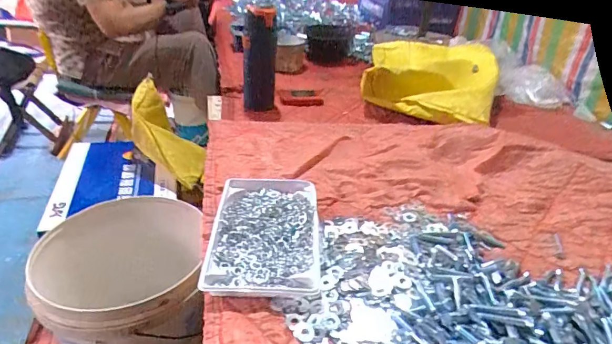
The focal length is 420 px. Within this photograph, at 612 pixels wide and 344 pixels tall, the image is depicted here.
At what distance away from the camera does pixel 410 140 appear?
828mm

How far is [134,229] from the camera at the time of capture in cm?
81.8

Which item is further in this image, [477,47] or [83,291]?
[477,47]

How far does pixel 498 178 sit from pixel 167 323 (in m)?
0.61

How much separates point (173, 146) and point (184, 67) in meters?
0.23

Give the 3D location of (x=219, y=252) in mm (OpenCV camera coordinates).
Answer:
(-118, 110, 568)

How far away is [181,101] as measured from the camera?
1316 millimetres

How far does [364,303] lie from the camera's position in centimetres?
51.0

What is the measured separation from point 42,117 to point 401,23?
1167mm

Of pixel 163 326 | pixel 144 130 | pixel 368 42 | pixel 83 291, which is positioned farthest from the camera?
pixel 368 42

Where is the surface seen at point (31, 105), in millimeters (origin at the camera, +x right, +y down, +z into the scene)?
(-861, -207, 1308)

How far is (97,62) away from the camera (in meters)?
1.08

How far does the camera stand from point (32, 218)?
122.2 centimetres

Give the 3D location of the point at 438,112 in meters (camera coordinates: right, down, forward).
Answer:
(0.286, -0.129, 0.902)

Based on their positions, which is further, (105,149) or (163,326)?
(105,149)

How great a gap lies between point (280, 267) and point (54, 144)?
1116mm

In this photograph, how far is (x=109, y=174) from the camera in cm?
101.4

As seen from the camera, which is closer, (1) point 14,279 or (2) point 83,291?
(2) point 83,291

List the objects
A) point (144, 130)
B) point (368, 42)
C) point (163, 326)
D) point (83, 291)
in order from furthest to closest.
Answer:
1. point (368, 42)
2. point (144, 130)
3. point (83, 291)
4. point (163, 326)

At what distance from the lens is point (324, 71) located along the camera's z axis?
1072mm

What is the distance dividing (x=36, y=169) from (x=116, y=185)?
479 millimetres

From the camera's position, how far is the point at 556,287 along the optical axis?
554mm

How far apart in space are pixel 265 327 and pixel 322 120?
0.52 meters
